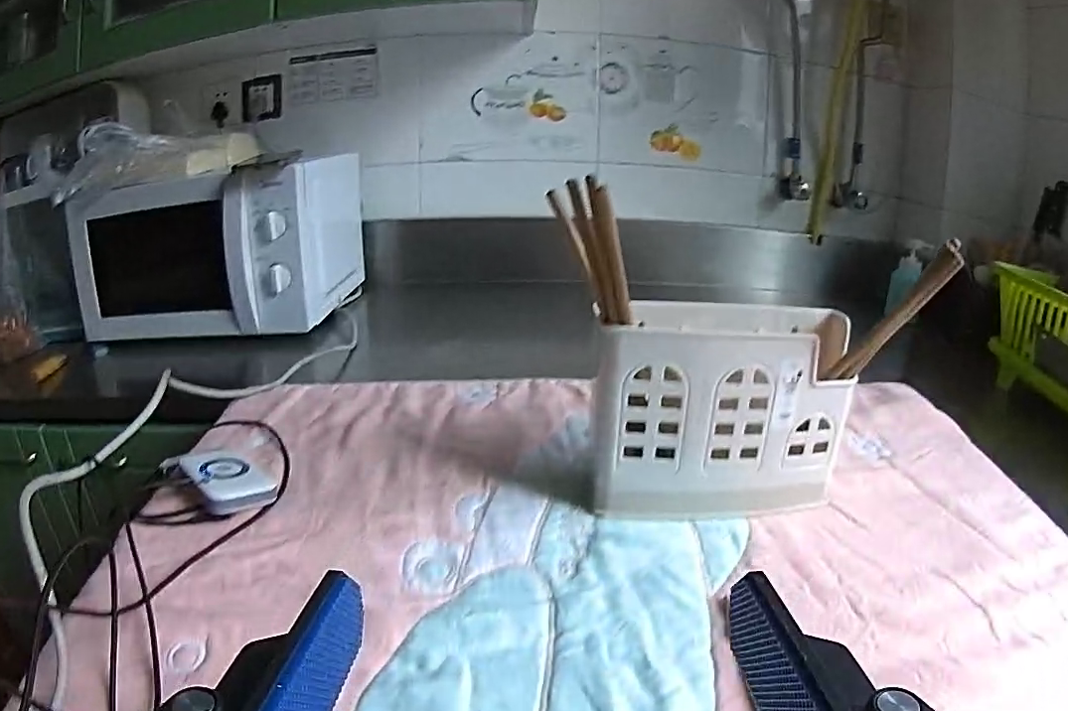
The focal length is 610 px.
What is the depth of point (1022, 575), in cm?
35.4
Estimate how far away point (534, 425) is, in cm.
57.1
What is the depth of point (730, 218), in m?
1.126
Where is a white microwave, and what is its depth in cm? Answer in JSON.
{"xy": [260, 246], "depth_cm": 75.3}
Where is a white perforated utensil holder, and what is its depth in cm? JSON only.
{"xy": [713, 408], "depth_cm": 40.3}
